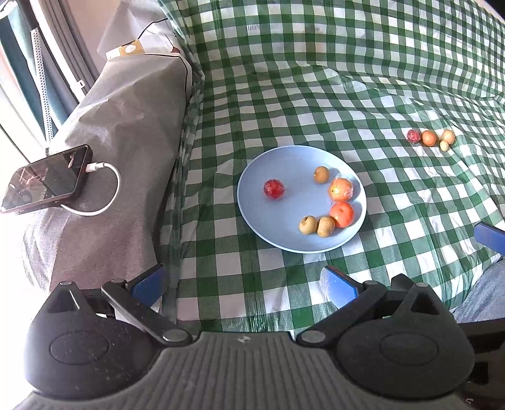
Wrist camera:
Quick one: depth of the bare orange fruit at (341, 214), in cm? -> 31.0 cm from the camera.
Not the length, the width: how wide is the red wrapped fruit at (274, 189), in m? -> Around 0.032 m across.
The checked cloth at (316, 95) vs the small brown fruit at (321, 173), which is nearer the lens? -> The small brown fruit, by the look of it.
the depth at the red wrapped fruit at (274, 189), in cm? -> About 34.4 cm.
